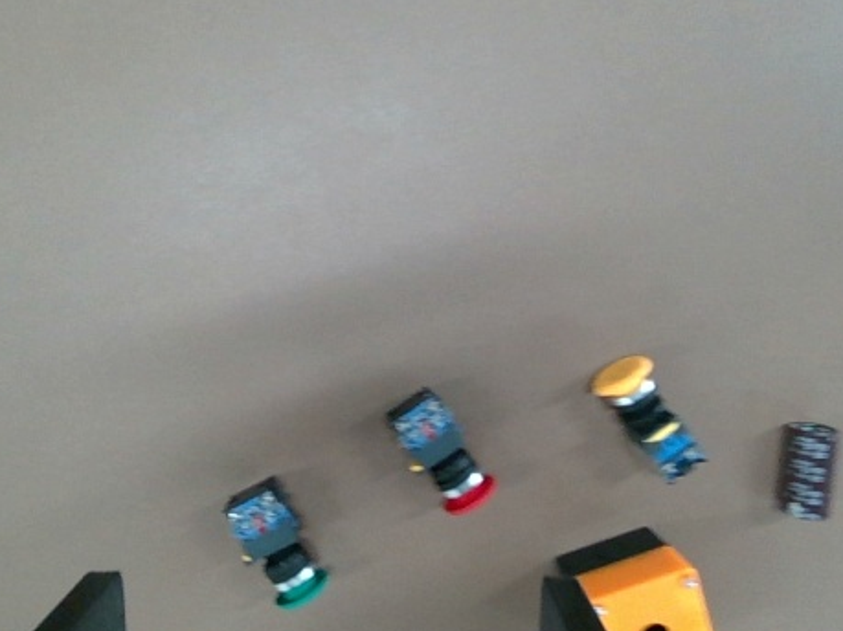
**I'm curious how long the black cylinder is. [mm]**
67 millimeters.

